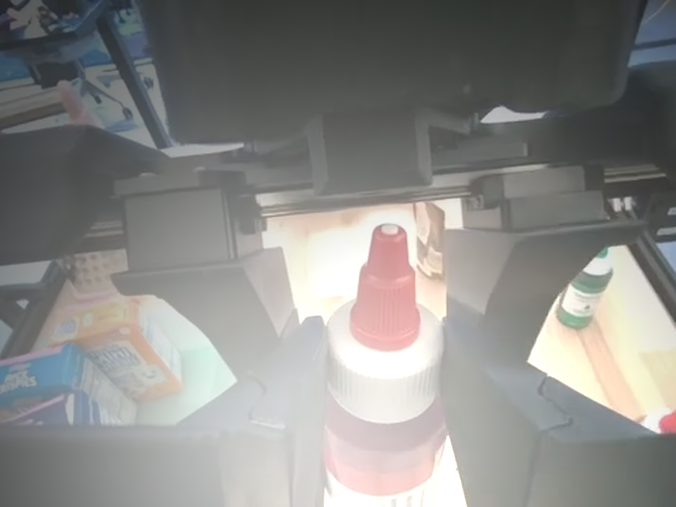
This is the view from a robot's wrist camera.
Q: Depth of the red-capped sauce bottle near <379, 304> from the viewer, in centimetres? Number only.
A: 9.2
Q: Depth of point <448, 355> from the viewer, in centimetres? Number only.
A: 9.1
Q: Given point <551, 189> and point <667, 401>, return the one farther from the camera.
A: point <667, 401>
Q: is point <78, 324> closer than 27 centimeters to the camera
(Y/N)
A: N
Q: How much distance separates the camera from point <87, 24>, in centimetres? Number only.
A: 163.0
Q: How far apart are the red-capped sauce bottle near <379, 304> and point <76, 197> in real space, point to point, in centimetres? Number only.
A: 6.3
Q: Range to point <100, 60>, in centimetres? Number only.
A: 280.1
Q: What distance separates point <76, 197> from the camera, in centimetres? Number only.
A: 8.8
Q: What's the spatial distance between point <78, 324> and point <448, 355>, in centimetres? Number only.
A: 39.1
